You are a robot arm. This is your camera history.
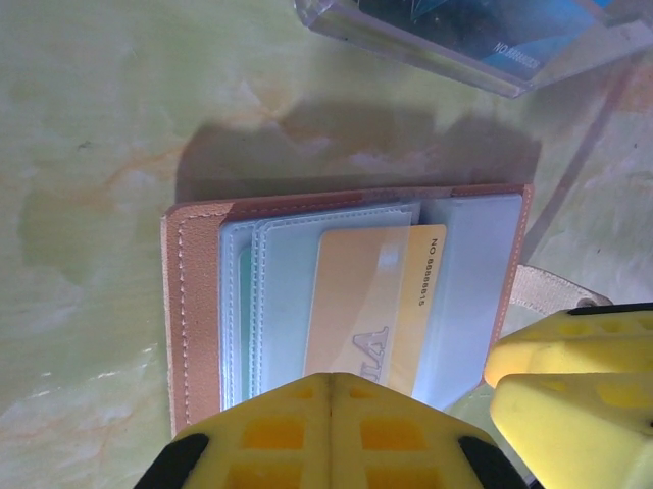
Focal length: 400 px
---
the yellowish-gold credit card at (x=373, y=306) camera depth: 0.127 metres
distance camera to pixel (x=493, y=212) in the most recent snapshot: 0.157 metres
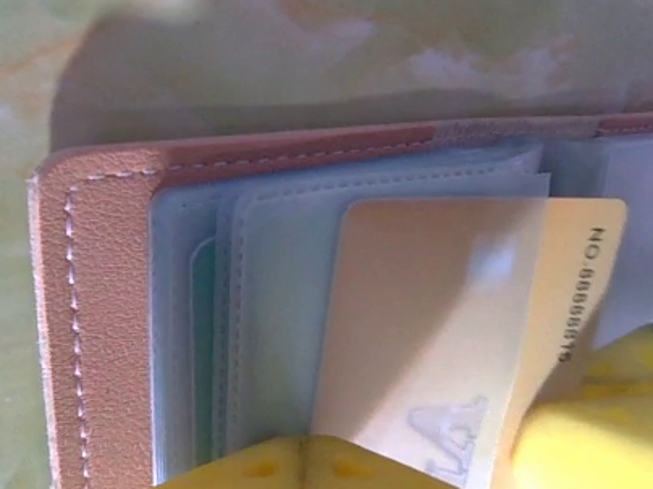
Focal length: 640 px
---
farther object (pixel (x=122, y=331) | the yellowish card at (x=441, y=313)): the yellowish card at (x=441, y=313)
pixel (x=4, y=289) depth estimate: 0.070 metres
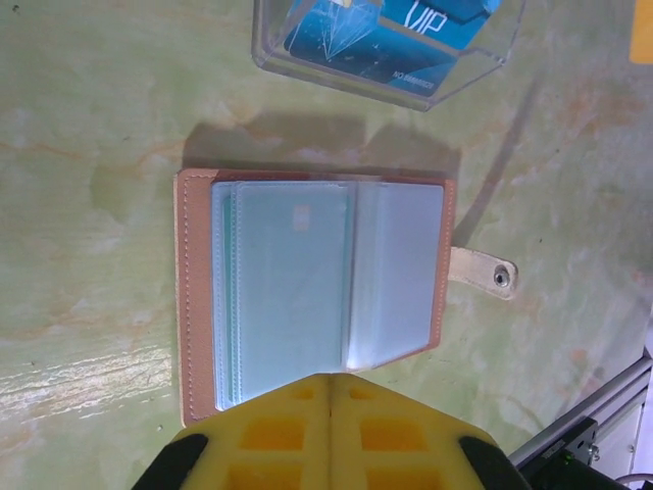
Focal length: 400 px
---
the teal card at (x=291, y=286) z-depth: 0.172 metres
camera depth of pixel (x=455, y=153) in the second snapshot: 0.097 metres
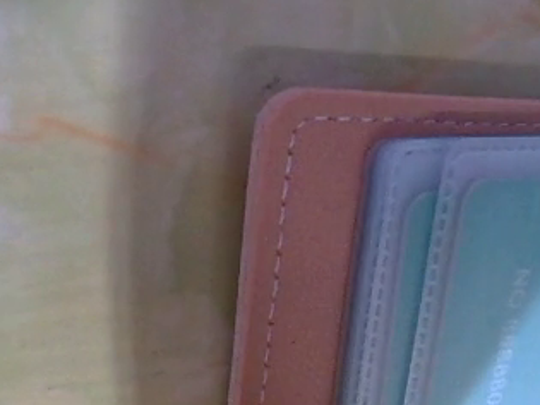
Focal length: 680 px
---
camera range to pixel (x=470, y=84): 0.092 metres
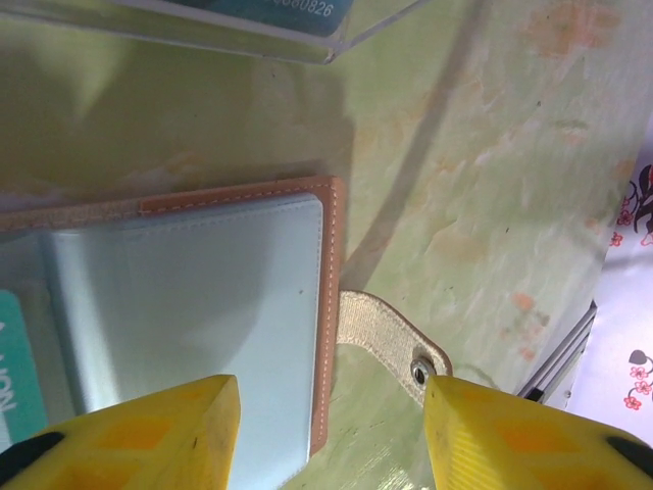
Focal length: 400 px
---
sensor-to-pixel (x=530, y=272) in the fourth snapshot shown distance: 0.094 metres
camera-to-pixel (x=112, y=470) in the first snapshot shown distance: 0.103 metres
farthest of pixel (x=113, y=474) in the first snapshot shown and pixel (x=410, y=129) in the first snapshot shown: pixel (x=410, y=129) in the first snapshot shown
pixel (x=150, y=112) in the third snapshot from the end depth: 0.139 metres
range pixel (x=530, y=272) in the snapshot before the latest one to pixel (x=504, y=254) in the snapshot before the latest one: 0.006 metres
